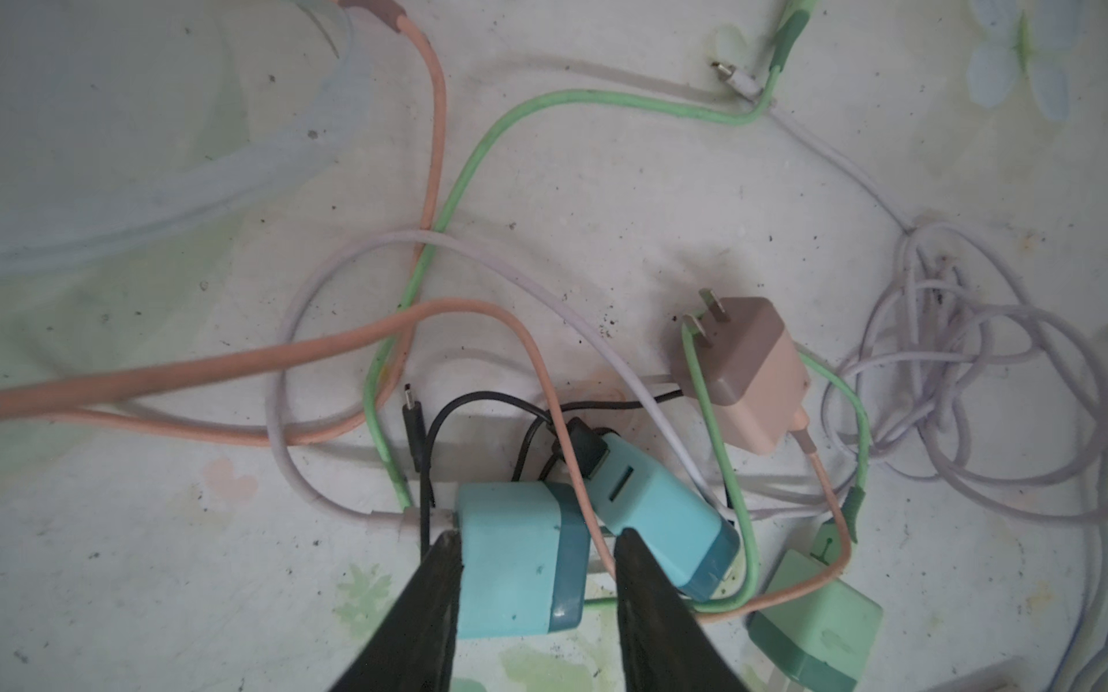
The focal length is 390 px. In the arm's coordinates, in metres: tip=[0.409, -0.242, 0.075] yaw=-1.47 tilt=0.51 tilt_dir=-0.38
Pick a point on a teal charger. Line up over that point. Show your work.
Teal charger: at (521, 522)
Where the gripper would land: (506, 488)
Offset right in the picture ≈ 0.003 m
Offset up in the picture ≈ -0.008 m
Picture right, in the arm's axes = (cos(yaw), sin(yaw)) = (cos(-1.47), sin(-1.47)) = (0.101, -0.995)
Picture up, in the arm's axes = (-sin(yaw), cos(yaw)) = (0.995, 0.101)
Move = offset right * picture right + offset up * picture up = 0.003 * (0.101, -0.995) + (-0.008) * (0.995, 0.101) = (-0.008, -0.004) m
Goal = tip + move = (0.409, -0.242) + (-0.008, -0.004) = (0.401, -0.246) m
Length of the move = sqrt((-0.008)^2 + (-0.004)^2) = 0.009 m
Lined up already (within 0.02 m)? 0.009 < 0.02, so yes
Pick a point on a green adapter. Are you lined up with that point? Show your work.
Green adapter: at (817, 632)
Where the gripper would land: (506, 488)
Offset right in the picture ≈ 0.133 m
Offset up in the picture ≈ -0.071 m
Picture right, in the arm's axes = (cos(yaw), sin(yaw)) = (cos(-1.47), sin(-1.47)) = (0.101, -0.995)
Picture up, in the arm's axes = (-sin(yaw), cos(yaw)) = (0.995, 0.101)
Move = offset right * picture right + offset up * picture up = 0.133 * (0.101, -0.995) + (-0.071) * (0.995, 0.101) = (-0.057, -0.140) m
Goal = tip + move = (0.409, -0.242) + (-0.057, -0.140) = (0.352, -0.382) m
Length of the move = sqrt((-0.057)^2 + (-0.140)^2) = 0.151 m
Lined up (within 0.02 m)? 0.151 >= 0.02, so no
